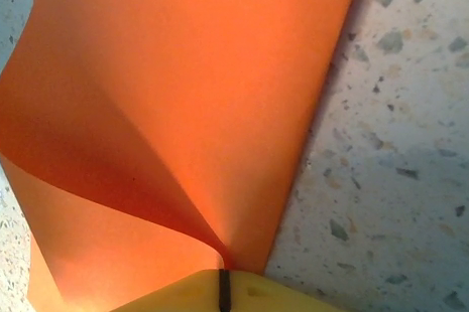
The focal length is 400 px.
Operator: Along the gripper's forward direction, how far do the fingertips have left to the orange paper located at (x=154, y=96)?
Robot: 2.1cm.
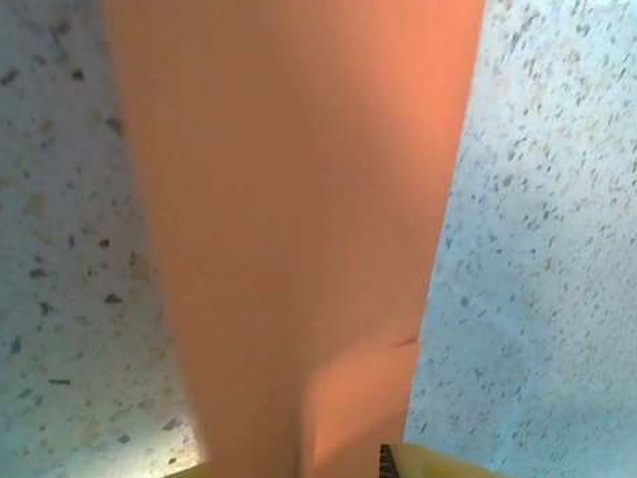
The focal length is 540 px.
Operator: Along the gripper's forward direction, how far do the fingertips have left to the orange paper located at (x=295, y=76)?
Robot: 2.5cm.
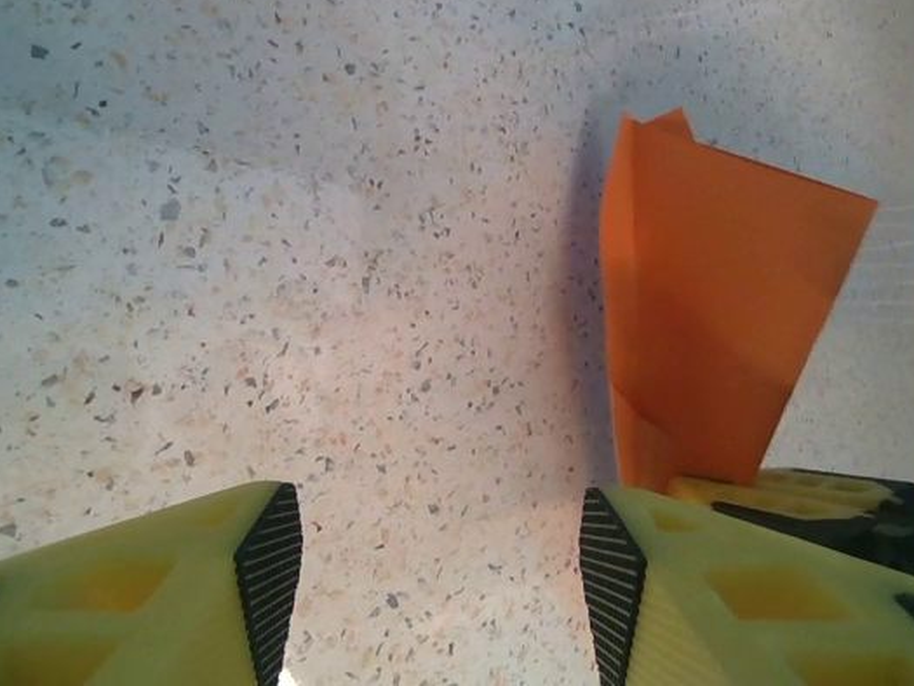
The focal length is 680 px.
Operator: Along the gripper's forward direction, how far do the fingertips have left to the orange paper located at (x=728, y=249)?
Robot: 13.1cm.
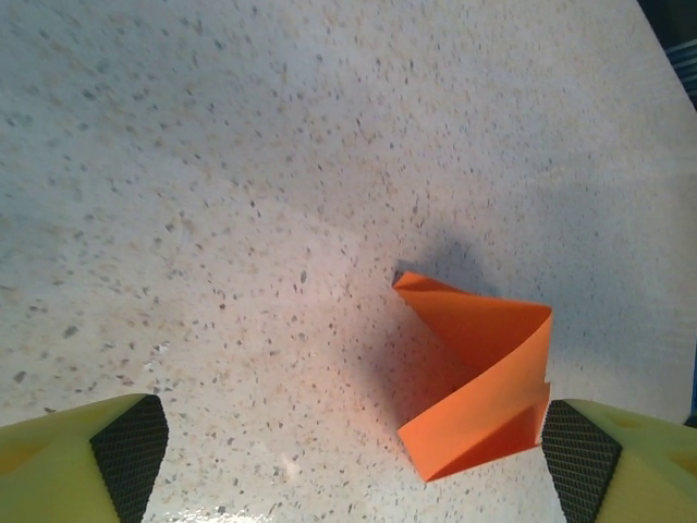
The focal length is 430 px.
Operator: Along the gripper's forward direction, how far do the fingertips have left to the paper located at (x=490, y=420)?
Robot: 11.0cm.
